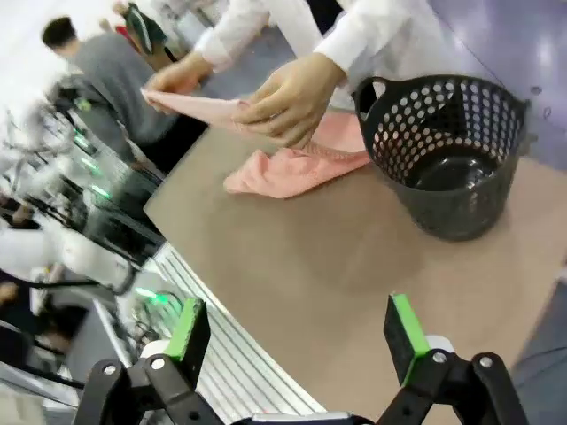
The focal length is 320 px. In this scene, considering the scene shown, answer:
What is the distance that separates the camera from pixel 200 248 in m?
0.857

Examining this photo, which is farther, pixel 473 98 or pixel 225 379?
pixel 225 379

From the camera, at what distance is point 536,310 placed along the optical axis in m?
0.384

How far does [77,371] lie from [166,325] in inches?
21.41

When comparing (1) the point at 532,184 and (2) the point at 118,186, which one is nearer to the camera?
(1) the point at 532,184

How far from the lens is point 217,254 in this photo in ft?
2.653

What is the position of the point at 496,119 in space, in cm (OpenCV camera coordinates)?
(35.4, -16.6, 43.6)

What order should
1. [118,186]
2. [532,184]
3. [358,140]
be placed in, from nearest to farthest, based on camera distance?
[532,184] < [358,140] < [118,186]

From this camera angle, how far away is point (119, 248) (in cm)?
229.2

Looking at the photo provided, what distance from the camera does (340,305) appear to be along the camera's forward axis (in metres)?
0.574

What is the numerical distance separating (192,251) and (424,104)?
0.686 m

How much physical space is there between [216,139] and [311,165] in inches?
19.12

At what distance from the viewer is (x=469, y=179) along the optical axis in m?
0.550

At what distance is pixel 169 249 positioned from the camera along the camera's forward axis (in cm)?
117.4

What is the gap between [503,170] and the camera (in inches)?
12.94

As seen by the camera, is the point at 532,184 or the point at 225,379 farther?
the point at 225,379

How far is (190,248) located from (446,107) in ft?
2.403

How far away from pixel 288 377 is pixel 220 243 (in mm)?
381

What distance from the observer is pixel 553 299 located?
0.380 m

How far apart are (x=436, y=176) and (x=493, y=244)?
0.605 feet

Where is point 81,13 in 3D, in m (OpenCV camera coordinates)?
(-2.327, -2.350, 2.596)

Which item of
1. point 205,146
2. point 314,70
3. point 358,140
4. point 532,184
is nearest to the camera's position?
point 314,70

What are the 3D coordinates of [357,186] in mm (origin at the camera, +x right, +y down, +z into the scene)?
(160, -70, 690)
